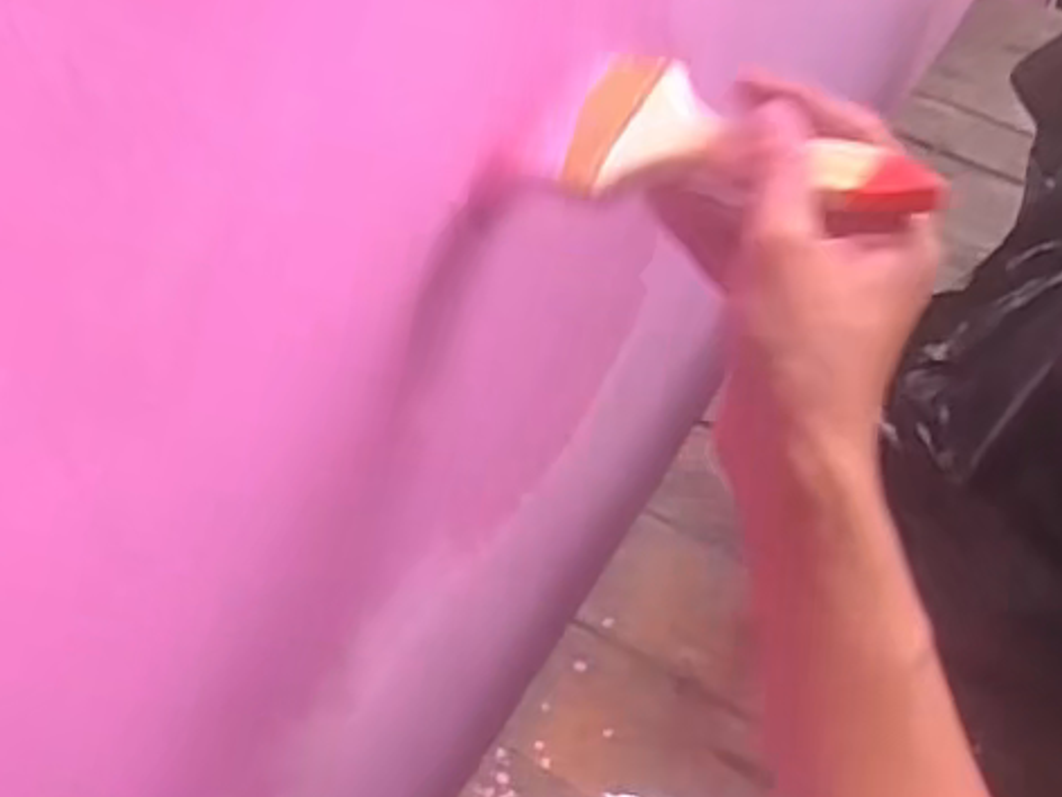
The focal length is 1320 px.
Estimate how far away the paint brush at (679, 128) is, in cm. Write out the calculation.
Edges: (542, 140), (942, 180)
Actual size across the line of sight ≈ 13.2 cm
Size in the image = √((942 − 542)² + (180 − 140)²) = 402 px
Depth = focal length × actual size ÷ size in the image = 1320 × 13.2 ÷ 402 = 43.3 cm
